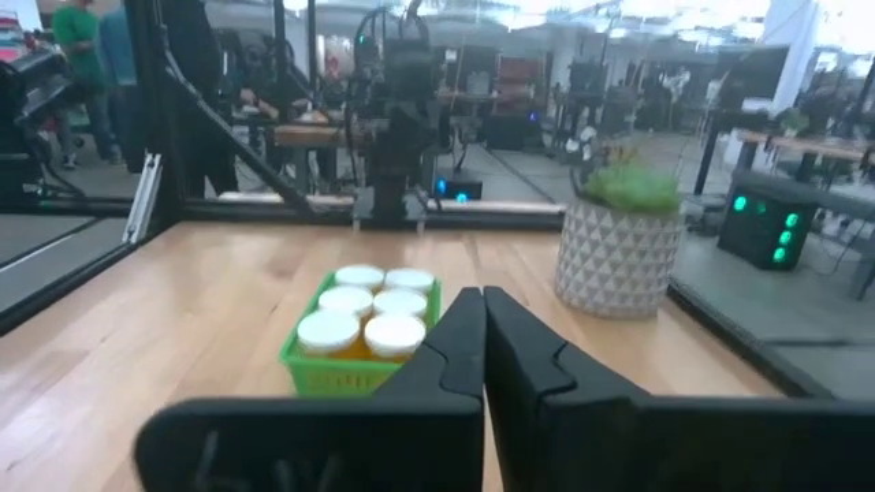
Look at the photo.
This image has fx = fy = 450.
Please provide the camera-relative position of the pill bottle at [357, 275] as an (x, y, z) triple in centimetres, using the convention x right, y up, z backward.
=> (-7.3, -2.9, -41.6)
